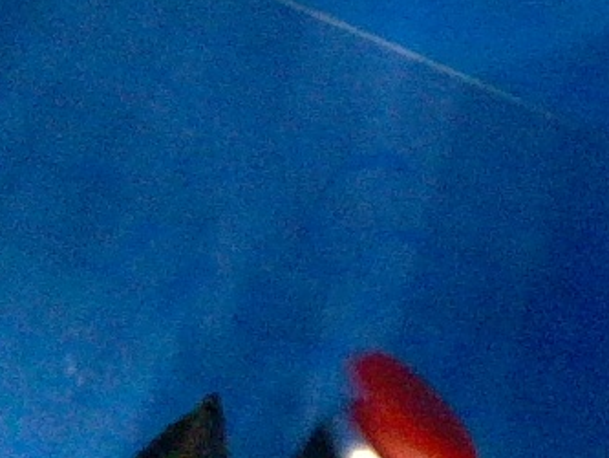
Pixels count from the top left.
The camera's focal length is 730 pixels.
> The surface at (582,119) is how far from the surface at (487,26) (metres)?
0.06 m
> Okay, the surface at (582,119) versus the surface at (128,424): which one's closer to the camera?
The surface at (128,424)
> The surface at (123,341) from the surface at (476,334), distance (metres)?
0.11 m
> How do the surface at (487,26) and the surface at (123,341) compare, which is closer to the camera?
The surface at (123,341)
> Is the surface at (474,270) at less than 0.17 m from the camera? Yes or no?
No
